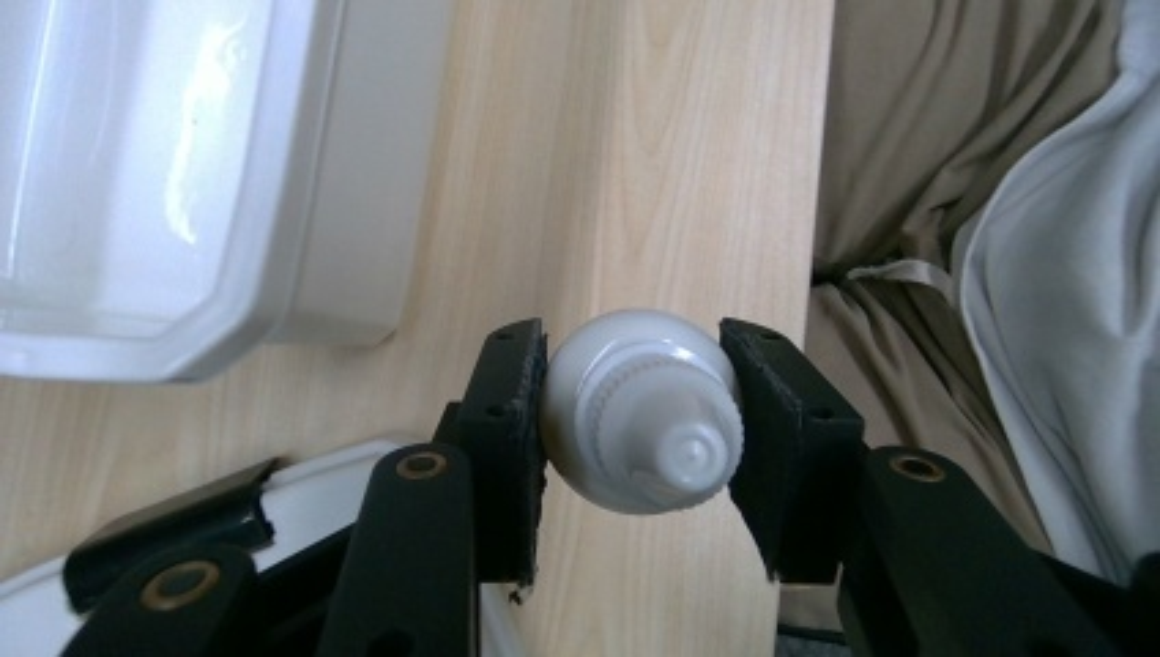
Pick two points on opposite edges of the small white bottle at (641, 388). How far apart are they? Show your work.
Actual size: about 3.1 cm
Opposite edges: (641, 310), (641, 513)
Apparent size = 513 - 310 = 203 px
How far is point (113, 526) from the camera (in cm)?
20.9
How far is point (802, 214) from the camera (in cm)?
23.1
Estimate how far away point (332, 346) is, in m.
0.23
